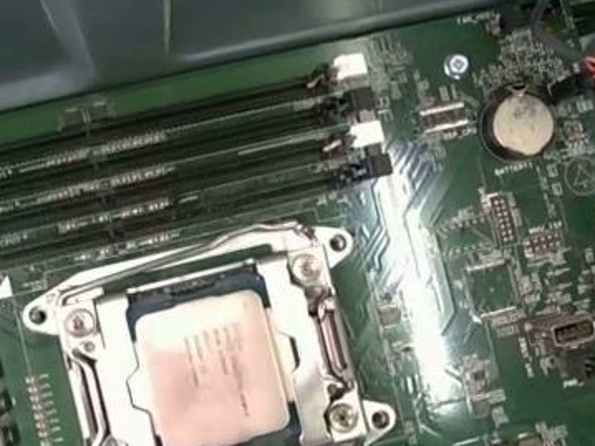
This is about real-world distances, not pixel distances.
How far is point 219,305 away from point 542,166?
115 millimetres

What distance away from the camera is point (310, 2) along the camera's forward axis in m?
0.182

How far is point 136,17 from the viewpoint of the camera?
15.5 centimetres

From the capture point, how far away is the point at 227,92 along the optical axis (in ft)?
0.669

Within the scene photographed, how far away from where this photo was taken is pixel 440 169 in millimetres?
218

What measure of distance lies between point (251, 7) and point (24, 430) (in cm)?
13.7

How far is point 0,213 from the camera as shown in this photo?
0.188m

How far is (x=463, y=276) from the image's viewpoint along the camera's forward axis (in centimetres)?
21.7

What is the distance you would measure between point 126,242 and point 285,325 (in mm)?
54

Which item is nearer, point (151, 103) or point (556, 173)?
point (151, 103)

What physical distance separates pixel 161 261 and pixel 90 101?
0.176 ft

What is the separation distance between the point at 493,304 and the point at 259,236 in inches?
3.07

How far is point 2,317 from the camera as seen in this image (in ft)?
0.613

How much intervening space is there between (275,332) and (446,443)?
6.6cm

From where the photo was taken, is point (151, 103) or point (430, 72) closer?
point (151, 103)

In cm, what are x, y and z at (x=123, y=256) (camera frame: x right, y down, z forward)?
(-5.3, 1.0, 19.5)

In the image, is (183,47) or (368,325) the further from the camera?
(368,325)

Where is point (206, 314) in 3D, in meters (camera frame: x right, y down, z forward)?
(-0.027, 0.027, 0.191)

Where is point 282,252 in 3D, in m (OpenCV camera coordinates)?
(-0.005, 0.009, 0.200)

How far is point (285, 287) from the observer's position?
0.650 ft

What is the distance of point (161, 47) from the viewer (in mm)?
181
